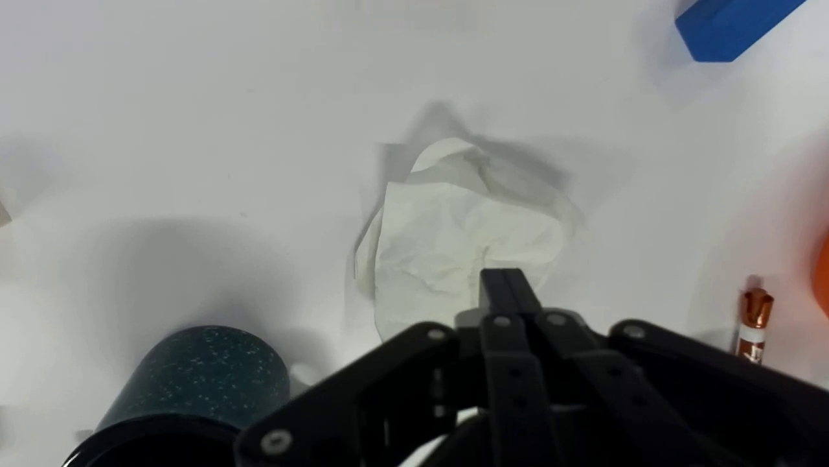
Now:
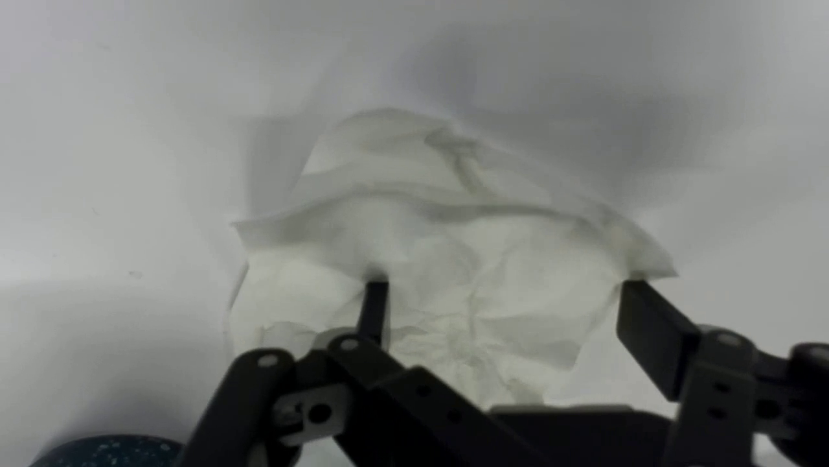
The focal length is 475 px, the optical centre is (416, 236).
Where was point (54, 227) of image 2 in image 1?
[203, 185]
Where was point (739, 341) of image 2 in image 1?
on the gripper
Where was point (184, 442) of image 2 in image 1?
[254, 334]
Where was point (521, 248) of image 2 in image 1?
[457, 197]
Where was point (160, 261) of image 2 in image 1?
[258, 207]
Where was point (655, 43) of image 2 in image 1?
[518, 91]
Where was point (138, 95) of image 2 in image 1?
[260, 113]
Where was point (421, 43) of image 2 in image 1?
[402, 89]
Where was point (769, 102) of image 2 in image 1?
[581, 121]
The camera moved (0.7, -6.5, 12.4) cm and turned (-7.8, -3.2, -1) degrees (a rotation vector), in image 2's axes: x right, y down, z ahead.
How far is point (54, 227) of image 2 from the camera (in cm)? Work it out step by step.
In image 1: (203, 185)
Lens distortion: small
With the camera's turn undone = (203, 185) rotated by (7.8, 3.2, 1) degrees = (231, 117)
Disparity in x = 231 - 54 = 177 px
Pixels from centre = 231 - 416 = -185 px
Depth = (focal length * move right - pixels from centre * move ahead) / disparity = (475 * 0.7 - (-185) * 12.4) / 177 = (332.5 - (-2294)) / 177 = 2626.5 / 177 = 14.8 cm
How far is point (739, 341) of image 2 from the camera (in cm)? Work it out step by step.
In image 1: it moves with the camera, so can't triangulate
Depth ~ 11.8 cm
